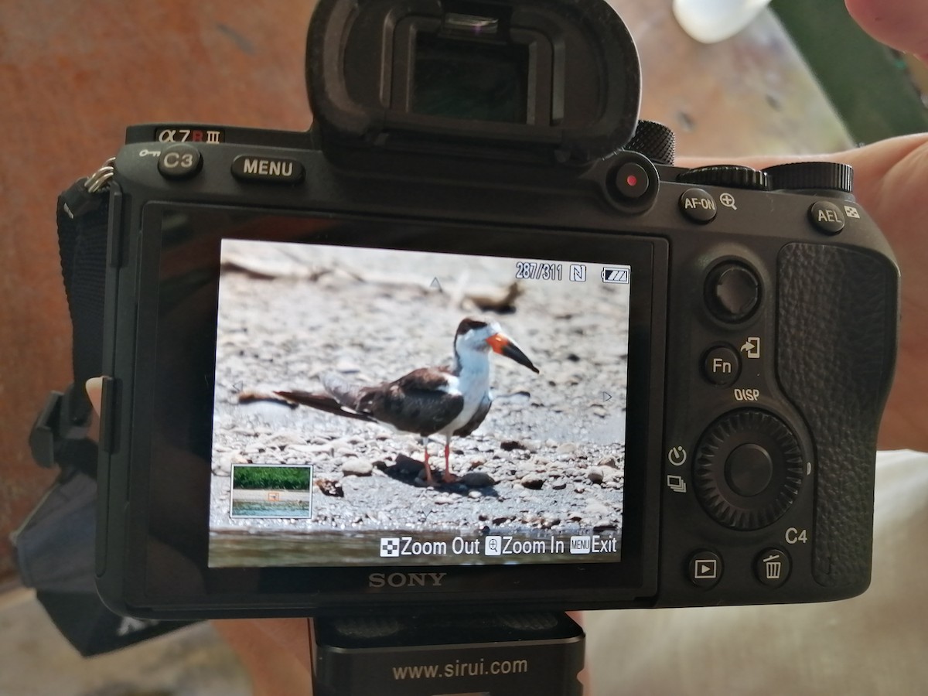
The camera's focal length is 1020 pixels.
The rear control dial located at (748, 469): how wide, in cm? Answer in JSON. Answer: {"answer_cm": 1.9}
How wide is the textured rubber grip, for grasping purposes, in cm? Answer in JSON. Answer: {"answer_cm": 1.6}
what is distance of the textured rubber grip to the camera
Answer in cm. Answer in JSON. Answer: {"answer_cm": 16.3}
